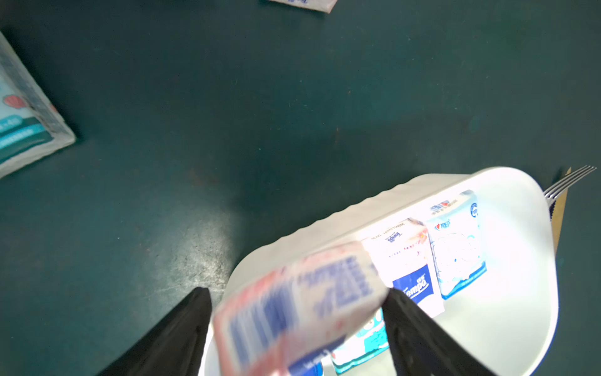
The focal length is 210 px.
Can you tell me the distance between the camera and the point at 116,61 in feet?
0.442

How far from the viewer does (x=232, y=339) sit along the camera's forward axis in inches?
3.42

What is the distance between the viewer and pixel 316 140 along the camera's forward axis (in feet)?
0.548

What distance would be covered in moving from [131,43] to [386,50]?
0.183 m

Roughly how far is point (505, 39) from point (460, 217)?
16.2 cm

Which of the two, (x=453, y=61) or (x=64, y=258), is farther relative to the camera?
(x=453, y=61)

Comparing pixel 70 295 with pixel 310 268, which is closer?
pixel 310 268

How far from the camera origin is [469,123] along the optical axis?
194mm

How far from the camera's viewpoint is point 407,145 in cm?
18.4

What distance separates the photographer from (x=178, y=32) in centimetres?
14.0

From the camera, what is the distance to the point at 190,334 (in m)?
0.081

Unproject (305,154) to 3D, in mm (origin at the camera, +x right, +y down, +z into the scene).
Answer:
(6, -21, 167)

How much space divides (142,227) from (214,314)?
0.097m

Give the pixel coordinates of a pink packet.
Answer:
[302,302]

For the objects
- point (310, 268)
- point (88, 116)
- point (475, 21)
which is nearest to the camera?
point (310, 268)

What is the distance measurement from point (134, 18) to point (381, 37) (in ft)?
0.571

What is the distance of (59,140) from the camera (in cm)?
13.0

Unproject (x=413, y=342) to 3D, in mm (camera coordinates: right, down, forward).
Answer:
(42, 53, 75)
